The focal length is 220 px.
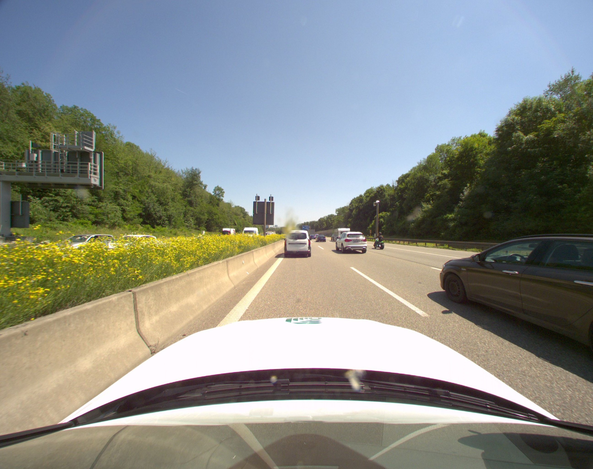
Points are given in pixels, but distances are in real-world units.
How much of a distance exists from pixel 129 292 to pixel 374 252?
56.7 feet

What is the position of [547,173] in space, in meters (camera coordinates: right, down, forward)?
(21.89, -5.19, 19.68)

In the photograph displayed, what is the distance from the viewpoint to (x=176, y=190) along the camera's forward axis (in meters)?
62.5

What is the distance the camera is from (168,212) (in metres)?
53.6

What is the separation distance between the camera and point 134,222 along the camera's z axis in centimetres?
4246

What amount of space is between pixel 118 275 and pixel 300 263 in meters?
9.42

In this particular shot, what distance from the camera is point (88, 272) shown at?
8.07ft

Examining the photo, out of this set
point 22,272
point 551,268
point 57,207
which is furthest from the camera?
point 57,207

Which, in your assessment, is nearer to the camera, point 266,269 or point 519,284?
point 519,284

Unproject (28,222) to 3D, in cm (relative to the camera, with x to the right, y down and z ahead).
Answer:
(-2503, -100, 2042)

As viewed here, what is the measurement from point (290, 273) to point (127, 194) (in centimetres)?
5178

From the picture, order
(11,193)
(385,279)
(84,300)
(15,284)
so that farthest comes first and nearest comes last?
(11,193)
(385,279)
(84,300)
(15,284)

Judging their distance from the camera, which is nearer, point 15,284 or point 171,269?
point 15,284

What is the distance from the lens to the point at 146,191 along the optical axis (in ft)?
170

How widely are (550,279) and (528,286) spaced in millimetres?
318

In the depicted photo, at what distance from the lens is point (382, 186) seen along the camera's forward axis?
245 feet

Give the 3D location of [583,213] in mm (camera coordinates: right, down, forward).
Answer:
(21693, -1480, 17008)

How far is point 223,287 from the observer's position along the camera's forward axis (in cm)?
560

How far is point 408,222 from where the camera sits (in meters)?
44.3

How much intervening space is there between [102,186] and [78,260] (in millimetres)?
24853

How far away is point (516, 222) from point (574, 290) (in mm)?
26549

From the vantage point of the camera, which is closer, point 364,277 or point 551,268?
point 551,268

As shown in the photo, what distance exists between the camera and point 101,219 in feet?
114
